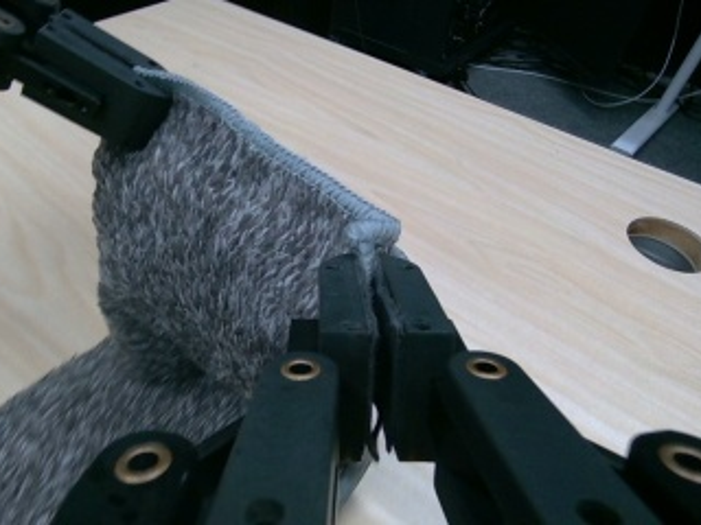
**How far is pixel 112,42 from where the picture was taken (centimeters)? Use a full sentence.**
From where the picture was taken, pixel 112,42 is about 14.8 centimeters away.

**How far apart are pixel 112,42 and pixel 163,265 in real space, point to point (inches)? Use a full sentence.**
Between pixel 112,42 and pixel 163,265, the distance is 2.9 inches.

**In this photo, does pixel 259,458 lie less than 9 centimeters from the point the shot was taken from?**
Yes.

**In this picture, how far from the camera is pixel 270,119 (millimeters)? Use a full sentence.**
The depth of pixel 270,119 is 380 millimeters.

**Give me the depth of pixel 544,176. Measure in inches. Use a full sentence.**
From where the picture was taken, pixel 544,176 is about 14.0 inches away.

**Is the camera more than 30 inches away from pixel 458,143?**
No.

